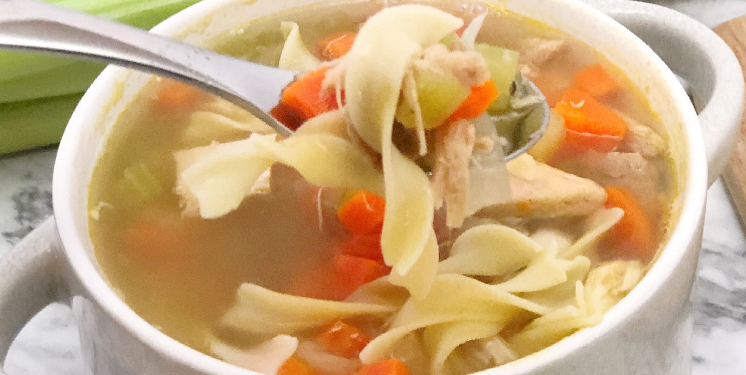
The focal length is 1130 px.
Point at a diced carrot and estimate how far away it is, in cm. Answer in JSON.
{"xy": [630, 225], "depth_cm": 25.1}
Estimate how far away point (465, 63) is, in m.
0.221
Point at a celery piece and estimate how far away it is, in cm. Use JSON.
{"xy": [500, 72], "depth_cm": 25.5}
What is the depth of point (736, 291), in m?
0.320
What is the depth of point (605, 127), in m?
0.279
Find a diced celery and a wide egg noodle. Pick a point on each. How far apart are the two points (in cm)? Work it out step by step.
Diced celery: at (433, 99), depth ≈ 22.2 cm
Wide egg noodle: at (261, 153), depth ≈ 23.6 cm
Gap across the image ≈ 3.7 cm
Depth gap = 23.6 - 22.2 = 1.4 cm
Straight-line distance = sqrt(gap across the image^2 + depth gap^2) = sqrt(3.7^2 + 1.4^2) = 4.0 cm
